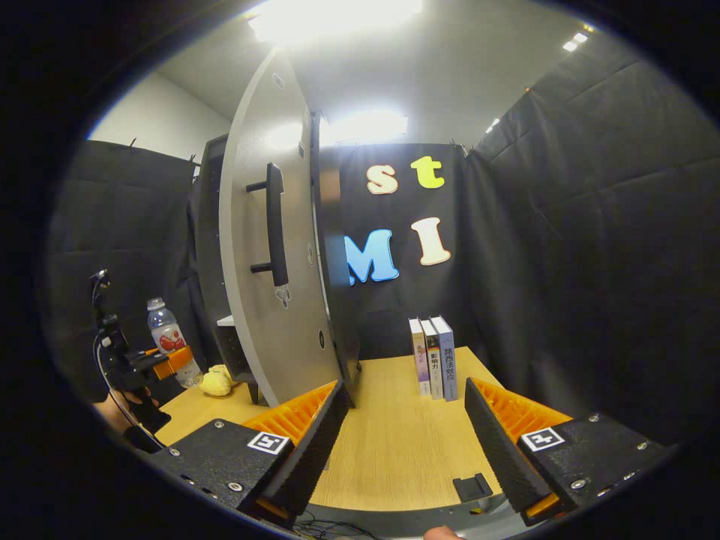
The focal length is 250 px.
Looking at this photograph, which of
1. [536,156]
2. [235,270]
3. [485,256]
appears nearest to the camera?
[235,270]

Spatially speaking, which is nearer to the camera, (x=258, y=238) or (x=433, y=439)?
(x=258, y=238)

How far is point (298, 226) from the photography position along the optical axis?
0.426 meters

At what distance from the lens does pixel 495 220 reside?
3.138ft

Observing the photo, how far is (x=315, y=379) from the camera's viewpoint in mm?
355

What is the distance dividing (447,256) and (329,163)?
75.0 centimetres

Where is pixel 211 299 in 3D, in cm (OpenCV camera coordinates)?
(-42.6, 8.9, 58.0)

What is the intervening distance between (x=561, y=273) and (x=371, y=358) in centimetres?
90.5

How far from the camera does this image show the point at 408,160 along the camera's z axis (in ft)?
4.080

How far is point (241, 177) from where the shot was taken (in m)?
0.217

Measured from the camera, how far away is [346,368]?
0.535 metres

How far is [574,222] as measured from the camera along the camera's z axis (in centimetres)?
48.6

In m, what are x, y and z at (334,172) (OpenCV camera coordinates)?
(-0.095, -0.364, 0.735)

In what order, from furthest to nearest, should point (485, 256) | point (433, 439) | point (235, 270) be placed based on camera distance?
point (485, 256)
point (433, 439)
point (235, 270)

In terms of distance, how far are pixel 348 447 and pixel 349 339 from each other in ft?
1.131

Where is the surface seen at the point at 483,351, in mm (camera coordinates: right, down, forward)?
(574, 446, 966)

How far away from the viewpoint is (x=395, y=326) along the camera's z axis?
108.0cm

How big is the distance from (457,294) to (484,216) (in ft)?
1.509

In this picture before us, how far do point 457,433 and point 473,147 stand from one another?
1.502 metres

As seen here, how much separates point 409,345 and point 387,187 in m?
0.925

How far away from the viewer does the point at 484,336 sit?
97.3 centimetres

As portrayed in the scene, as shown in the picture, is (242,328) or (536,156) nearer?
(242,328)

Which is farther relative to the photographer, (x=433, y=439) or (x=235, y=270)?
(x=433, y=439)
